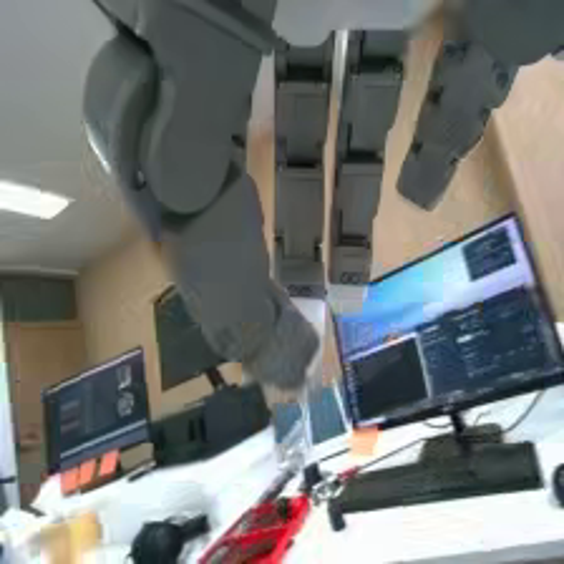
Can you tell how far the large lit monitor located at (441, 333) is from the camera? ~35.8 in
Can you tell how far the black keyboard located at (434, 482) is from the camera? ~28.7 in
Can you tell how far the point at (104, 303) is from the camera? ~162.3 in
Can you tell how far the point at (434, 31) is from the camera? ~101.8 in
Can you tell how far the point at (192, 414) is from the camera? ~46.4 in
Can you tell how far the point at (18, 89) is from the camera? ~96.7 in
